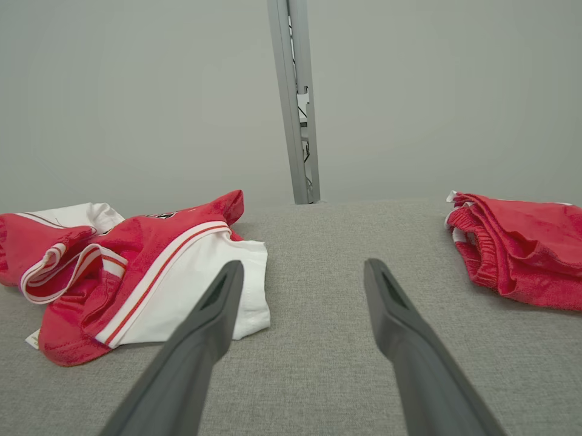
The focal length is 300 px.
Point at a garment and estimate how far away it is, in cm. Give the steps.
Pixel: (120, 271)
Edge pixels: (22, 291), (265, 261)
Size in the image = √((265 - 22)² + (291 - 261)²) = 245 px
Physical size ≈ 19.7 cm
Distance = focal length × physical size / size in the image = 300 × 19.7 / 245 = 24.1 cm
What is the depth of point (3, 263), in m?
0.298
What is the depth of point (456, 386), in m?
0.061
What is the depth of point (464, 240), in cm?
29.5
